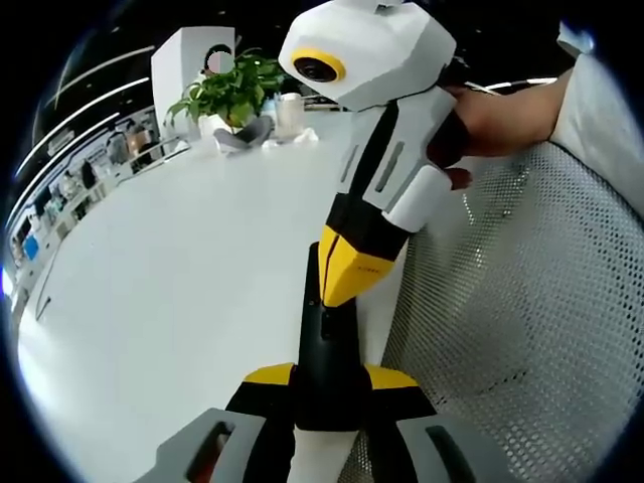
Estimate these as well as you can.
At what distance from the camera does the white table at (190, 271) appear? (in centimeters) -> 18.8 centimeters
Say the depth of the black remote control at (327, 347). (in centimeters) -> 11.7 centimeters
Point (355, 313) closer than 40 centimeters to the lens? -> yes
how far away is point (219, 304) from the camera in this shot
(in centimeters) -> 16.1 centimeters
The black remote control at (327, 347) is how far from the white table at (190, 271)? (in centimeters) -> 16.8 centimeters
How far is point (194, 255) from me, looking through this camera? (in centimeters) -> 20.5 centimeters
